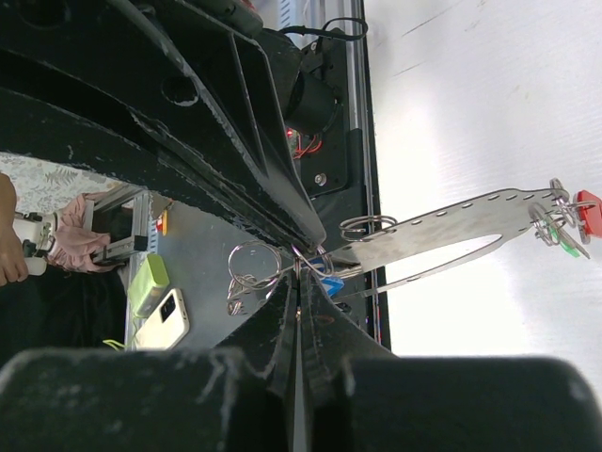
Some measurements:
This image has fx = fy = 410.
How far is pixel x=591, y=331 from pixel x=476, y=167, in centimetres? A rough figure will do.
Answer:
about 15 cm
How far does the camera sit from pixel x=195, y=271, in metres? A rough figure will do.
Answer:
about 0.64 m
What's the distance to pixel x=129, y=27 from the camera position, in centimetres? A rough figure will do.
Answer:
about 8 cm
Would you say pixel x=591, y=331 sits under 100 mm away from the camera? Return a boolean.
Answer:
false
